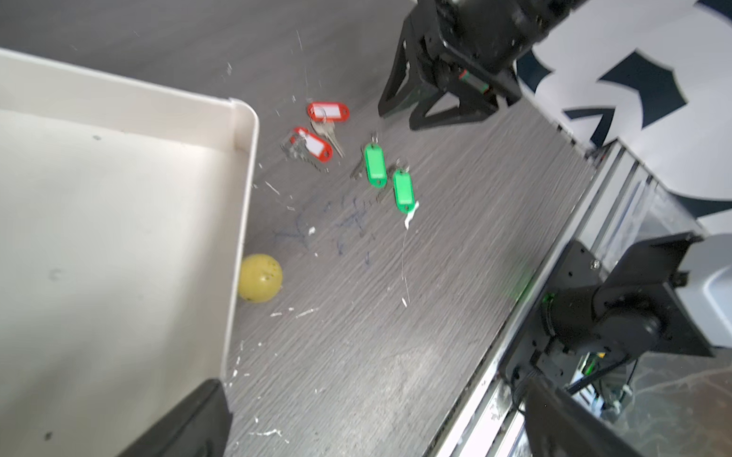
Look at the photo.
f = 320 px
distant one of the spot at pixel (707, 35), the spot at pixel (272, 404): The spot at pixel (707, 35).
the spot at pixel (195, 249) camera range: 0.218 m.
the spot at pixel (359, 181) camera range: 0.352 m.
distance from the spot at pixel (195, 249) to the spot at pixel (249, 137): 0.081 m.
